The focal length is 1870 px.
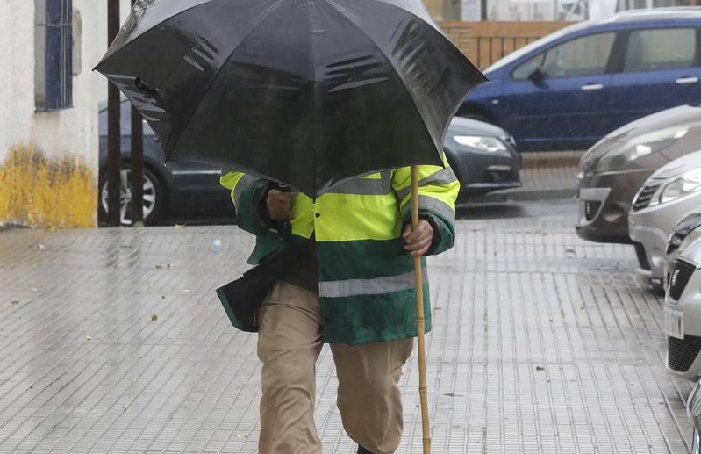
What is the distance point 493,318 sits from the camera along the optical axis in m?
10.8

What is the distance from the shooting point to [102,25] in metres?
24.9

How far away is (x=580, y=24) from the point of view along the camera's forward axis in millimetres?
21268

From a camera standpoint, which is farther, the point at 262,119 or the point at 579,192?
the point at 579,192

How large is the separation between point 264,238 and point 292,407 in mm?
561

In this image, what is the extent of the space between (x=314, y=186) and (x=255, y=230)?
0.61 m

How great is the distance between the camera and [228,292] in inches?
237

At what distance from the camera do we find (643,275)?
12501mm

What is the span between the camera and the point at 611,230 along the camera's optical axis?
13.0m

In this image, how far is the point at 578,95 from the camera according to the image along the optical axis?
2103 centimetres

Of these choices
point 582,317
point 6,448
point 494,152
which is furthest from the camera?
point 494,152

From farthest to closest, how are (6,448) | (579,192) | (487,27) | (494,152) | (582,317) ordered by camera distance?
(487,27), (494,152), (579,192), (582,317), (6,448)

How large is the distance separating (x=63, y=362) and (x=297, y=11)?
4.00 meters

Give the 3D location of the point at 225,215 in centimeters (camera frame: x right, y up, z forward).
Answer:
(-127, 12, 1902)

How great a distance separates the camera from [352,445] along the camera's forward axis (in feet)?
24.1

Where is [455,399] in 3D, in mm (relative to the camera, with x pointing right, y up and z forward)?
(465, -764, 8289)

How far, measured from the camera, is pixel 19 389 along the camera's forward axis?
847cm

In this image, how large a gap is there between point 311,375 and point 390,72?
1.06 metres

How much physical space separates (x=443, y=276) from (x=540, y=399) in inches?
171

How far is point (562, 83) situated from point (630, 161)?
8.10m

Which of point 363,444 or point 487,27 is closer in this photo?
point 363,444

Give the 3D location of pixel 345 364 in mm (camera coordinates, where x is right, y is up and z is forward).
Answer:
(-17, -447, 6093)

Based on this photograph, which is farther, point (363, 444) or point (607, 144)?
point (607, 144)
